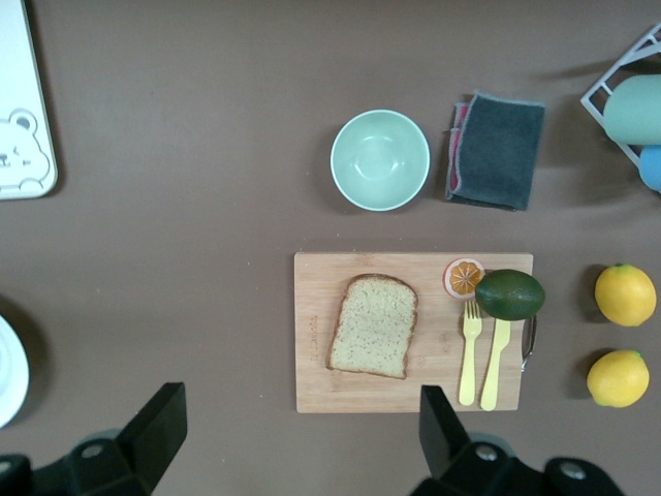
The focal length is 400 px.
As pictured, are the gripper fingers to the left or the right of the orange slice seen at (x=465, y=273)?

Left.

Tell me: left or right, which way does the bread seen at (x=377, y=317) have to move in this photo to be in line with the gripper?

Left.

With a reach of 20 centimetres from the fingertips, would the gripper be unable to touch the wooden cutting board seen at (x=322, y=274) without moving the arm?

Yep.

